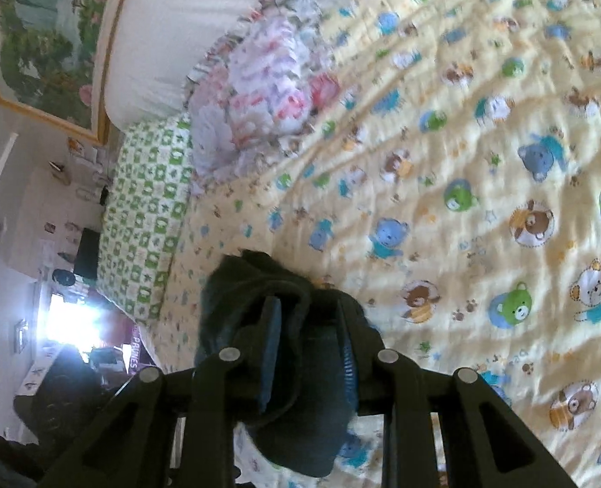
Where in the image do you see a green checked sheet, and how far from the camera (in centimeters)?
(144,219), 63.3 centimeters

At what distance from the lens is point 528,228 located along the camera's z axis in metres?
0.12

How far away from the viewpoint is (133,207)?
64.9 centimetres

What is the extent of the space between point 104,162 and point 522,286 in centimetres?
234.4

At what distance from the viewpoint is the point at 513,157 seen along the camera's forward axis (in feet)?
0.42

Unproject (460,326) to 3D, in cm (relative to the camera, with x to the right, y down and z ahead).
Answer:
(9.5, 5.0, 13.6)

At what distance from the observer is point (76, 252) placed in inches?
87.84

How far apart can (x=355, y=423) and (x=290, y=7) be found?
561 millimetres

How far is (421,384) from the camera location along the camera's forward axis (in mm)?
63

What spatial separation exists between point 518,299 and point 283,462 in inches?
7.26

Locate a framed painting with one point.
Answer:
(43, 36)

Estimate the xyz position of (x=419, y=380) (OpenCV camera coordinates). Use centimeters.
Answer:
(3.4, 4.0, 6.5)

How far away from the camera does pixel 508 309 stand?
116 mm

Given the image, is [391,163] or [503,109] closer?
[503,109]

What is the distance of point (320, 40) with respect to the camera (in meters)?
0.31

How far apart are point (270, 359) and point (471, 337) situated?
11.9cm

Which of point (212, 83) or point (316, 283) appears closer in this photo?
point (316, 283)

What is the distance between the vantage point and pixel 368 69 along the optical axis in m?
0.26

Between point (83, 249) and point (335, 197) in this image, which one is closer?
point (335, 197)
